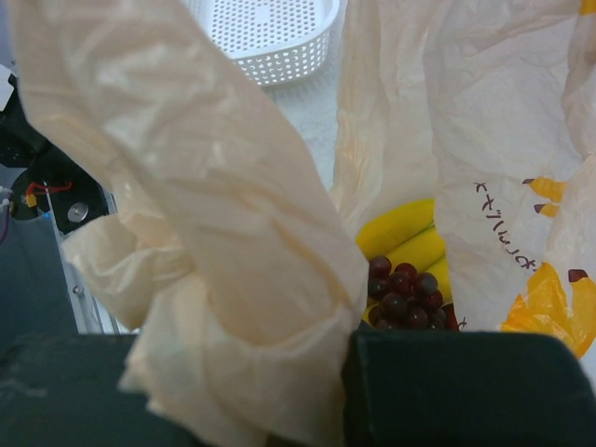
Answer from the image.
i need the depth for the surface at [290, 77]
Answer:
51.3 centimetres.
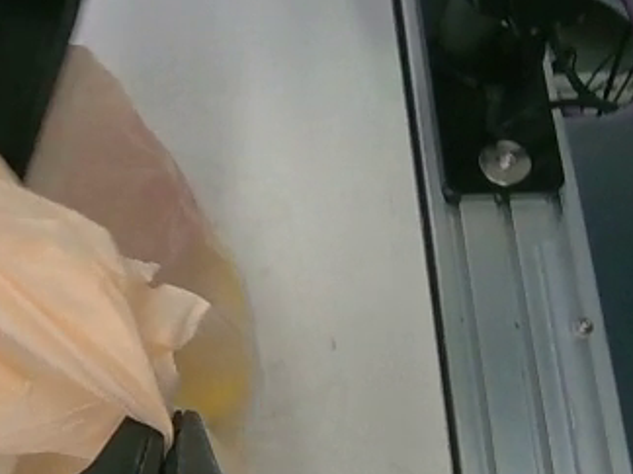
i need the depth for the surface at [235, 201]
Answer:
46.1 centimetres.
